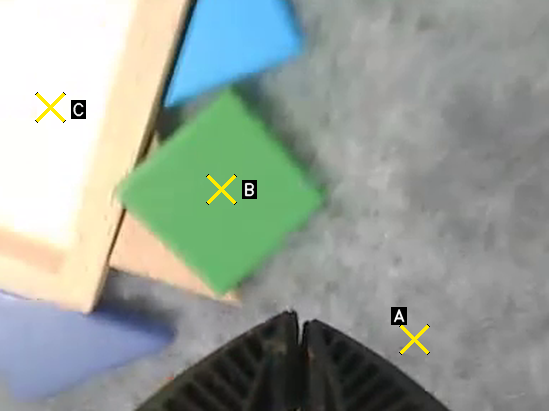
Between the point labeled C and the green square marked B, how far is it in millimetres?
45 millimetres
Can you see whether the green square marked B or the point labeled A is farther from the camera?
the point labeled A
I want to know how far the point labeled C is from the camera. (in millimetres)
160 millimetres
